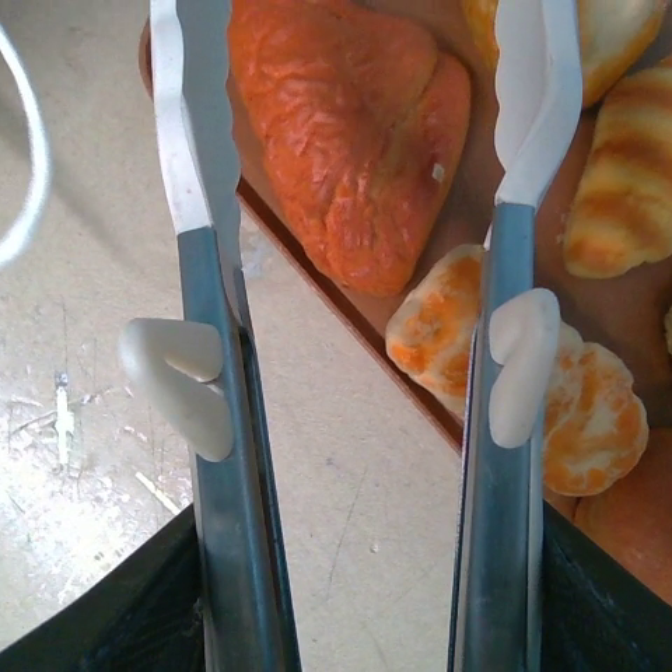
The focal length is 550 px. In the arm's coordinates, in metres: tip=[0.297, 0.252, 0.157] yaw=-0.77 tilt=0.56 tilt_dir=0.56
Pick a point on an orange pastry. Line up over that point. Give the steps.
Orange pastry: pixel (345, 135)
Where the gripper would land: (317, 427)
Gap right in the picture ≈ 0.007 m
Gap up in the picture ≈ 0.113 m
Picture right, in the arm's axes = (cos(yaw), sin(yaw)) = (cos(-0.77), sin(-0.77)) = (0.718, -0.696)
Picture up, in the arm's axes = (-sin(yaw), cos(yaw)) = (0.696, 0.718)
Move = gap right × picture right + gap up × picture up = 0.007 × (0.718, -0.696) + 0.113 × (0.696, 0.718) = (0.084, 0.076) m
Target = tip + move = (0.297, 0.252) + (0.084, 0.076) = (0.381, 0.328) m
Distance to move = √(0.084² + 0.076²) = 0.113 m
Already lined up (within 0.02 m)? 0.113 ≥ 0.02, so no
